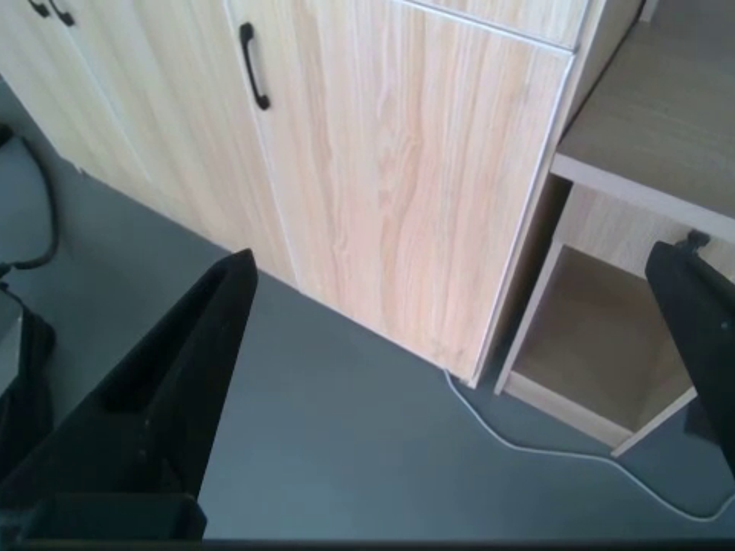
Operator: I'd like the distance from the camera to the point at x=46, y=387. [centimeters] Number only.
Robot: 112.4
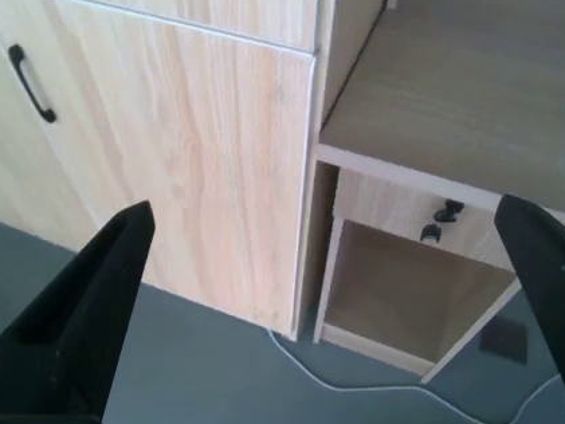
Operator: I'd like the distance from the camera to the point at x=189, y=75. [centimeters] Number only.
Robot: 51.6
